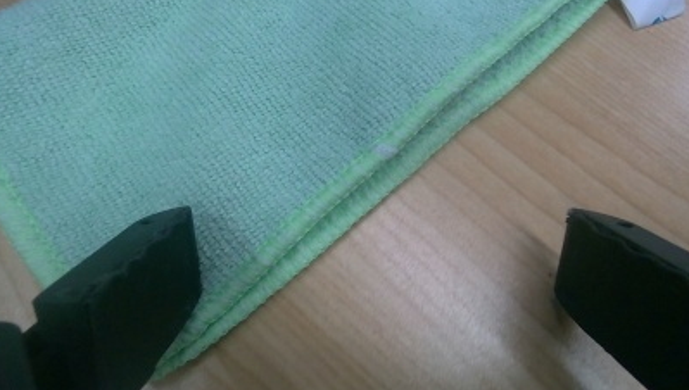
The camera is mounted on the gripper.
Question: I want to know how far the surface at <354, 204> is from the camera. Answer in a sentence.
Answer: Relative to the camera, the surface at <354, 204> sits at a depth of 10.4 cm.

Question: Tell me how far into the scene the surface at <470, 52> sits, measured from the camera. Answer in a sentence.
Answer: The distance from the camera to the surface at <470, 52> is 11.7 cm.

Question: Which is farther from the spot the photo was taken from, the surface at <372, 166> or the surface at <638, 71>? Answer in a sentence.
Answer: When the surface at <372, 166> and the surface at <638, 71> are compared by camera distance, the farther is the surface at <638, 71>.

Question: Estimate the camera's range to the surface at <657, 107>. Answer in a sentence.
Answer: From the lens, the surface at <657, 107> is about 11.8 cm away.

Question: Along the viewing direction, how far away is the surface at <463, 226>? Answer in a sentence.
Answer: The surface at <463, 226> appears at a camera distance of 10.3 cm.

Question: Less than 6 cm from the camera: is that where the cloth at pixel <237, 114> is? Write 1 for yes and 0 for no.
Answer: 0

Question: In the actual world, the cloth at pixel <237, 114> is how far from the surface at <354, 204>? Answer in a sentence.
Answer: A string stretched from the cloth at pixel <237, 114> to the surface at <354, 204> would measure 4.5 cm.

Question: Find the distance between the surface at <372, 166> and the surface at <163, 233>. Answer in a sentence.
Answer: A string stretched from the surface at <372, 166> to the surface at <163, 233> would measure 5.5 cm.

